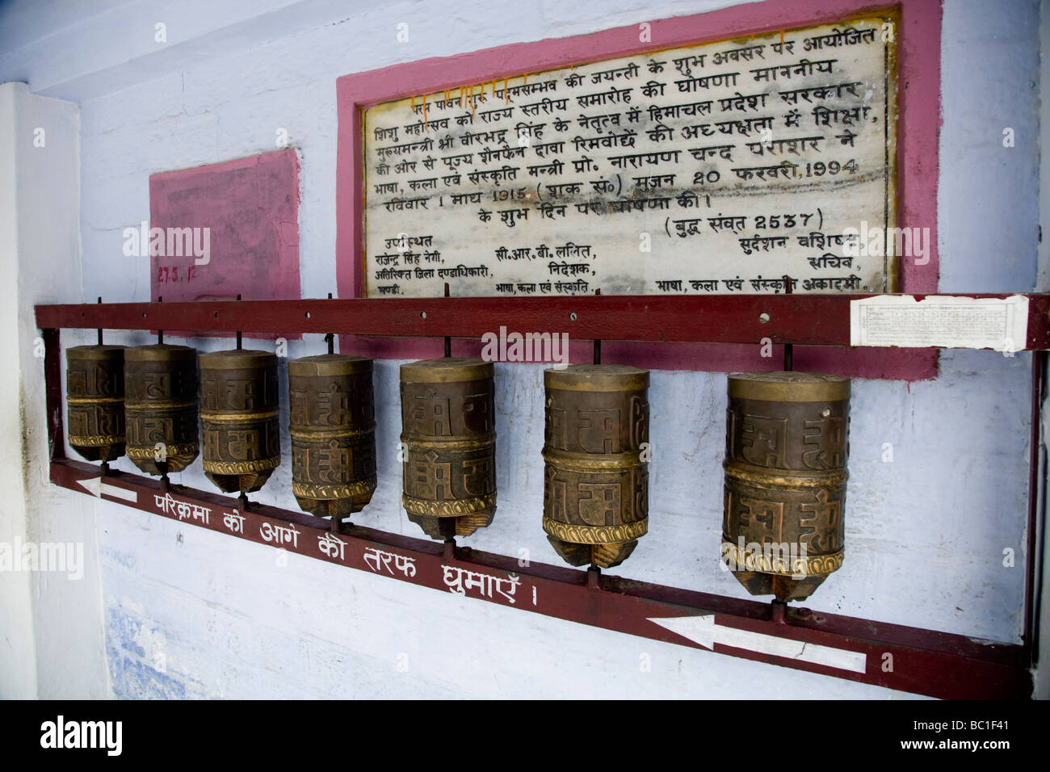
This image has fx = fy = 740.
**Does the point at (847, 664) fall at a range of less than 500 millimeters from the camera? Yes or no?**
No.

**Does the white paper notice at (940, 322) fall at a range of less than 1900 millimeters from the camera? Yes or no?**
Yes.

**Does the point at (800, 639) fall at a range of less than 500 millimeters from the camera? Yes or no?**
No.

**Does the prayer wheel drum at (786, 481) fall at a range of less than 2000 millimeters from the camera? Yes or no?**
Yes.

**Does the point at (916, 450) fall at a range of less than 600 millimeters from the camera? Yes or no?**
No.

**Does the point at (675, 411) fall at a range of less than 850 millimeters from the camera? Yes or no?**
No.

